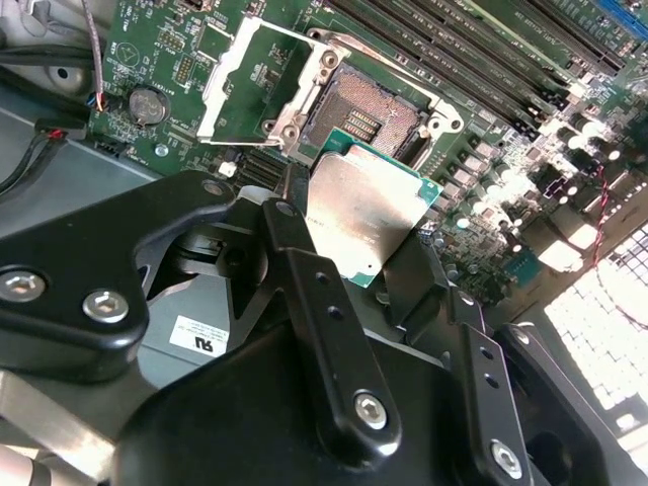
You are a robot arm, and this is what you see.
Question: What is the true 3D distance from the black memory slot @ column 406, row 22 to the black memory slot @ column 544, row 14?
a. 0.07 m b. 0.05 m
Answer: a

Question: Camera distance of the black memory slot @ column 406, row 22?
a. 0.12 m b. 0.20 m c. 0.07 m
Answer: b

